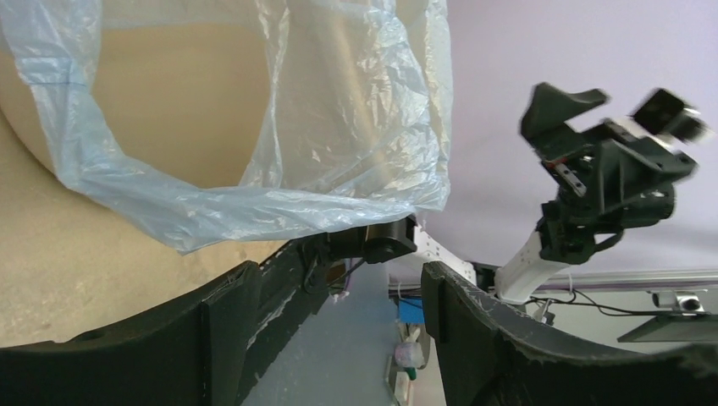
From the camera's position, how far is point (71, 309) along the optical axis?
9.81 inches

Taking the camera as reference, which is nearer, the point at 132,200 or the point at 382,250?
the point at 132,200

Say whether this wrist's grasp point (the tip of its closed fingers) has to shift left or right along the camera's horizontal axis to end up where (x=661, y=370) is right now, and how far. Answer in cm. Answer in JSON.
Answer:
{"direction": "right", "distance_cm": 4.0}

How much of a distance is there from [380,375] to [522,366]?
0.84 m

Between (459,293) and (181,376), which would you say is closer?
(181,376)

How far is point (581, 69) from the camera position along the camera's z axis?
0.68 m

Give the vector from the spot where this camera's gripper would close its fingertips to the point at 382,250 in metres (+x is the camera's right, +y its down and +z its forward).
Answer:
(0.035, 0.041, 0.399)

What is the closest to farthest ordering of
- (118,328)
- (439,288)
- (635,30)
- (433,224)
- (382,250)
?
(118,328) < (439,288) < (382,250) < (635,30) < (433,224)

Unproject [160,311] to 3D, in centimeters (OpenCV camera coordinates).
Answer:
(-5.1, 2.6, 8.9)

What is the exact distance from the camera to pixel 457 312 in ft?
0.34

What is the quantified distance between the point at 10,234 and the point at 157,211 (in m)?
0.18

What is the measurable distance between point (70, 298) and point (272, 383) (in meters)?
0.26

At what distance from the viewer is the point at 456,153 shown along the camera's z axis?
80.2cm

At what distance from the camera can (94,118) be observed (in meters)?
0.12

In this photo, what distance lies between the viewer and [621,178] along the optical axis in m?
0.33

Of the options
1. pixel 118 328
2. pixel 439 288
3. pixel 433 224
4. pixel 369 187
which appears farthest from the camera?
pixel 433 224

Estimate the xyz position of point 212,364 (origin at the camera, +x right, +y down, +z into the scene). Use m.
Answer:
(-0.042, 0.043, 0.099)

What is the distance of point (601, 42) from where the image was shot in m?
0.65

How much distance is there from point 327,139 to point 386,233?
41.3 cm

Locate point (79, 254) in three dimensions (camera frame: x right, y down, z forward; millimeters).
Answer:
(-204, 34, 257)

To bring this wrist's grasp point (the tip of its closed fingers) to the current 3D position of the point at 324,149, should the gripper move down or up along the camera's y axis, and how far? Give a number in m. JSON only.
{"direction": "up", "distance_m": 0.048}

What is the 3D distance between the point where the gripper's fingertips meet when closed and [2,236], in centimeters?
22.2

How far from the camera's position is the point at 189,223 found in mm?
118

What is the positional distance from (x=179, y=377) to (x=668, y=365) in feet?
0.29

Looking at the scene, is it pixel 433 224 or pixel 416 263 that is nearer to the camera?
pixel 416 263

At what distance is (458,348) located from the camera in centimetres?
10.5

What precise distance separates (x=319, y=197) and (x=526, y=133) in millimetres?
339
